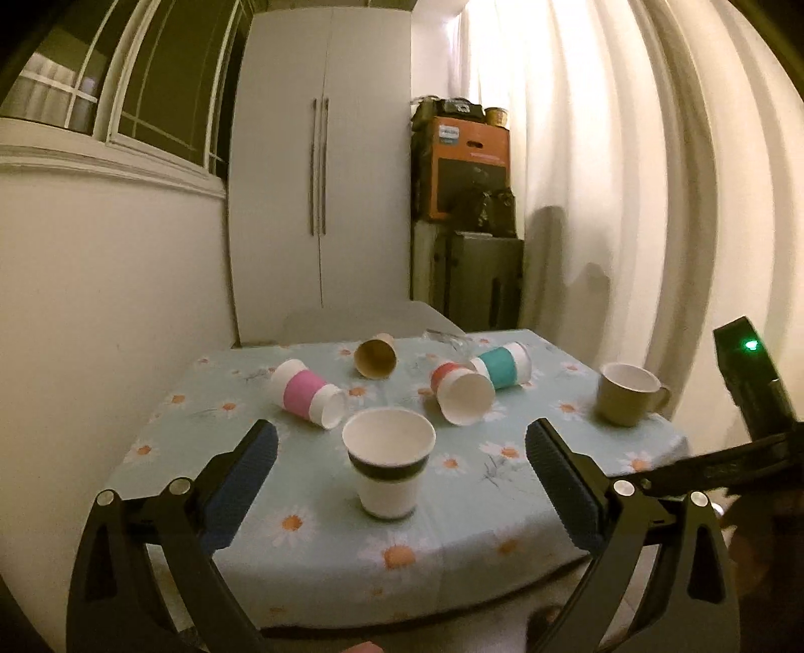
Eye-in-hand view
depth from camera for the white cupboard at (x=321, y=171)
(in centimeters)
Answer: 143.7 centimeters
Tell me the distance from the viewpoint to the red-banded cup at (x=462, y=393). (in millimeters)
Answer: 385 millimeters
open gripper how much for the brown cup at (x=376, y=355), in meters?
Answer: 0.073 meters
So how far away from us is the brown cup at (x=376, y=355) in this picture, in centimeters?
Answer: 52.6 centimeters
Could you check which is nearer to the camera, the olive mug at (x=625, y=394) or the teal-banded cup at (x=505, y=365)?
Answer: the olive mug
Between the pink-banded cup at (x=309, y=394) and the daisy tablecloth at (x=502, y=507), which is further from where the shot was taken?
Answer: the pink-banded cup
